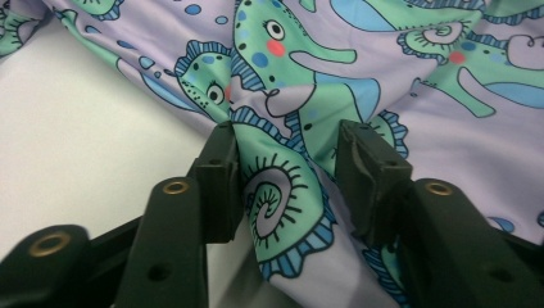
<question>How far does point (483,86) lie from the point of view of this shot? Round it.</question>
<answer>It's 12 cm away.</answer>
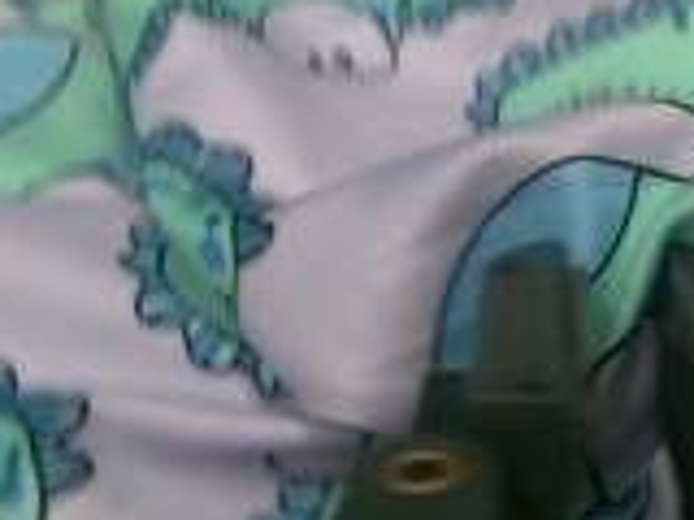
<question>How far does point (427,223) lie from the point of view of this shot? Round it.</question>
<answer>It's 10 cm away.</answer>
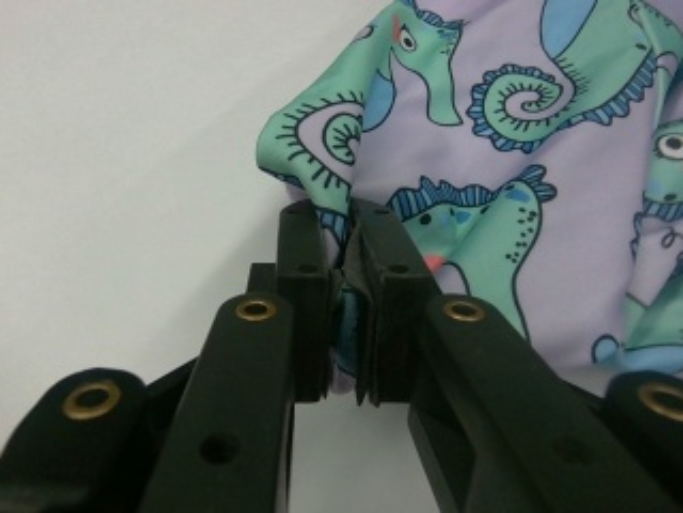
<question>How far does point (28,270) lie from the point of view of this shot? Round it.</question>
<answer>It's 16 cm away.</answer>
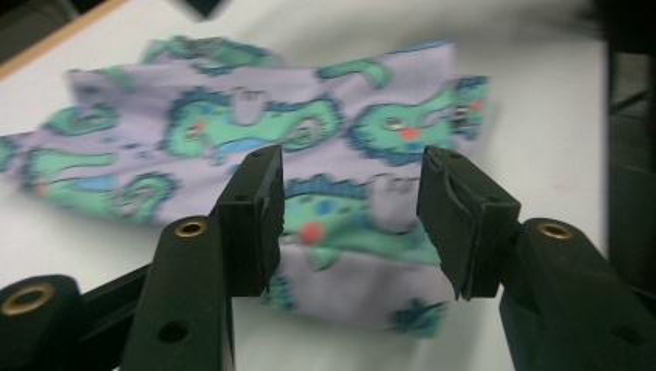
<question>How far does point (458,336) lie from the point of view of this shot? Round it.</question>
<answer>It's 13 cm away.</answer>
